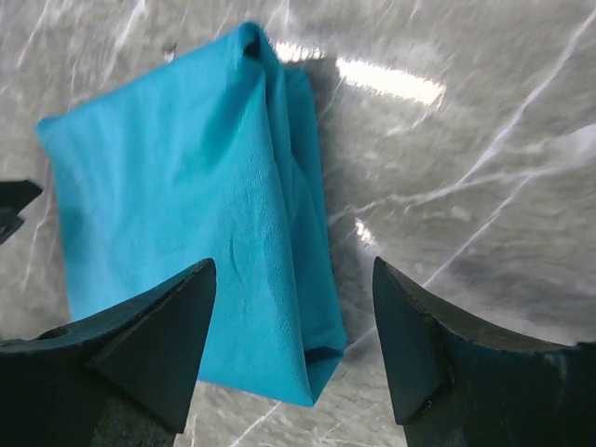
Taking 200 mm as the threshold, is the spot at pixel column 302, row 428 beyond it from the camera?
yes
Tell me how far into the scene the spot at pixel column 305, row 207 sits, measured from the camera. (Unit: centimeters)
18.7 cm from the camera.
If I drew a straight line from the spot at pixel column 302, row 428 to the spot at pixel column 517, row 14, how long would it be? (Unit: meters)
My estimate is 0.262 m.
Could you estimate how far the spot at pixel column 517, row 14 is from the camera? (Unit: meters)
0.144 m from the camera.
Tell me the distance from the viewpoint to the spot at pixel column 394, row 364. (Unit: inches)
The depth is 4.4 in.
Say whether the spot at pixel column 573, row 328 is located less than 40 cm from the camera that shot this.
yes
